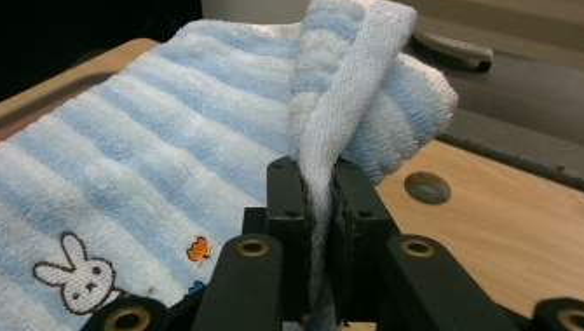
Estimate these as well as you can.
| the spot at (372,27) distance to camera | 10.6 cm |
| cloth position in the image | (346,68) |
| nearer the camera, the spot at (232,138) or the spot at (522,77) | the spot at (232,138) |
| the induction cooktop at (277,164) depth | no induction cooktop in view |
